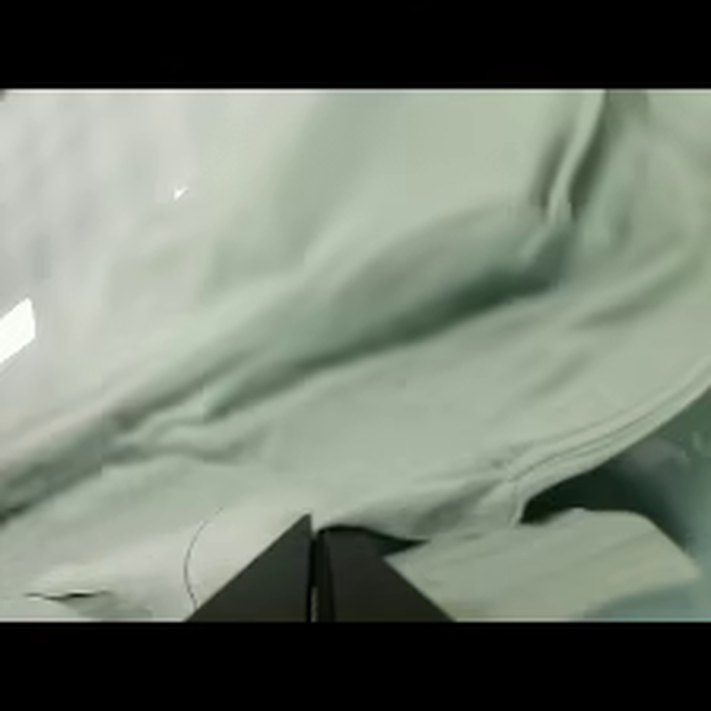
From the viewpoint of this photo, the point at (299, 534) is 17.9 cm away.
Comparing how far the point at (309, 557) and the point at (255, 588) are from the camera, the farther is the point at (309, 557).
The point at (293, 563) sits 16.0 cm from the camera.
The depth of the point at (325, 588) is 17.3 cm.
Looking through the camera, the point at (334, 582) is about 15.5 cm away.
